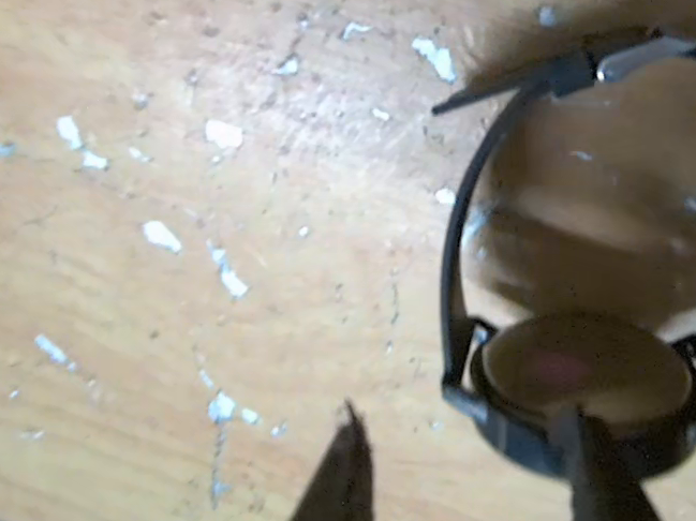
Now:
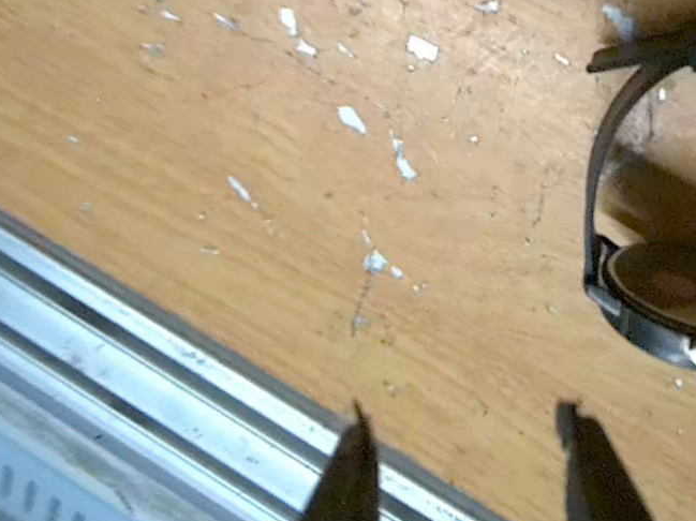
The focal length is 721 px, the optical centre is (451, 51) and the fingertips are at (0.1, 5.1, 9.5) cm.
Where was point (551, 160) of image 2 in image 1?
[396, 239]
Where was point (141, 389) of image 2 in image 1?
out of view
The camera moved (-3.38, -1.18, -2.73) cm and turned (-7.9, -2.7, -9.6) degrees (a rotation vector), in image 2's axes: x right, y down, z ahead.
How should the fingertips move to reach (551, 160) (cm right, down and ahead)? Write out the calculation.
Same point in image 1: (396, 239)
Lens distortion: small
With the camera's turn undone = (396, 239) rotated by (7.9, 2.7, 9.6) degrees = (409, 127)
Disparity in x = 409 - 551 = -142 px
Pixels from centre = 409 - 451 = -42 px
Depth = (focal length * move right - pixels from centre * move ahead) / disparity = (721 * (-3.38) - (-42) * (-2.73)) / (-142) = (-2436.98 - 114.66) / (-142) = -2551.64 / (-142) = 18.0 cm
Right of the camera: about 2.5 cm
Down from the camera: about 2.5 cm
Offset = (right, down, depth) - fingertips = (2.5, 2.5, 18.0) - (0.1, 5.1, 9.5) = (2.4, -2.6, 8.5) cm
Between the fingers? no
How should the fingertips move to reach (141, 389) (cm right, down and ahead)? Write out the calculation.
Same point in image 1: out of view, so can't triangulate
Depth: about 25.1 cm
Right of the camera: about -10.9 cm
Down from the camera: about 11.0 cm
Offset = (right, down, depth) - fingertips = (-10.9, 11.0, 25.1) - (0.1, 5.1, 9.5) = (-11.0, 5.9, 15.6) cm
Between the fingers? no
